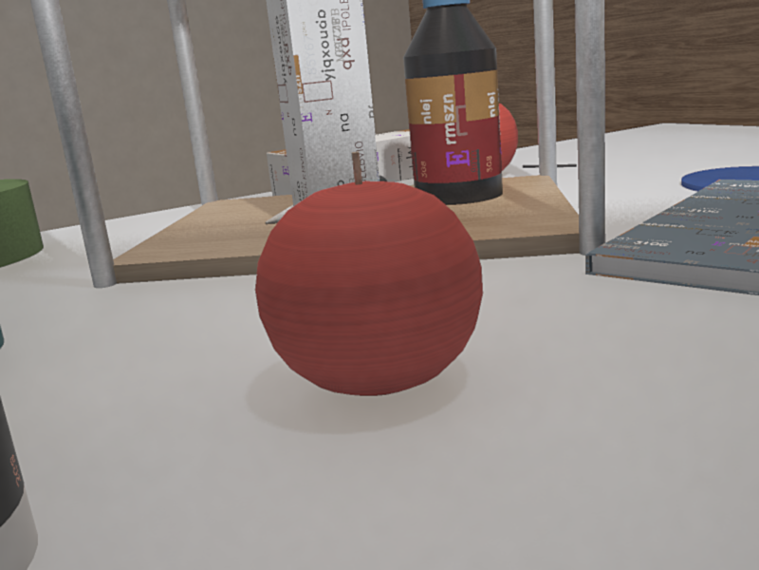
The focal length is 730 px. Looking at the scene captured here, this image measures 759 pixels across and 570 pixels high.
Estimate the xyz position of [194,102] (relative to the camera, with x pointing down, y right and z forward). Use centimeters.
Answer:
(-14.1, -14.3, 56.2)

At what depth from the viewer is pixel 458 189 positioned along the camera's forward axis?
1.562ft

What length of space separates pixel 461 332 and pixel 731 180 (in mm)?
327

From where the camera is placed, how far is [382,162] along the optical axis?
64.8 cm

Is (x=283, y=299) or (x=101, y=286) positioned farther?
(x=101, y=286)

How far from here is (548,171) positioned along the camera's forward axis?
551 millimetres

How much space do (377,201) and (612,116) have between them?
3.876 metres

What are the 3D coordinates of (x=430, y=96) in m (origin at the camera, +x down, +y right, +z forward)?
(-0.120, 0.032, 0.463)

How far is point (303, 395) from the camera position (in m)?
0.249

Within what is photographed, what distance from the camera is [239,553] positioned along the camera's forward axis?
170mm

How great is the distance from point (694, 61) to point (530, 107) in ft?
3.230

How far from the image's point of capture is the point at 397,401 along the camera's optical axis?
0.238 m

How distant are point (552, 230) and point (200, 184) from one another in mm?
308

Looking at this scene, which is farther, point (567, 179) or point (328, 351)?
point (567, 179)

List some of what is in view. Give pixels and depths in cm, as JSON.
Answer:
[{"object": "bottle", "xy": [453, 105], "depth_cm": 46.0}]

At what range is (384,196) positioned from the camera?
0.221 m

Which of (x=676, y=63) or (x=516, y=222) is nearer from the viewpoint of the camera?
(x=516, y=222)

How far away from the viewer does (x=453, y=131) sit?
1.526 feet
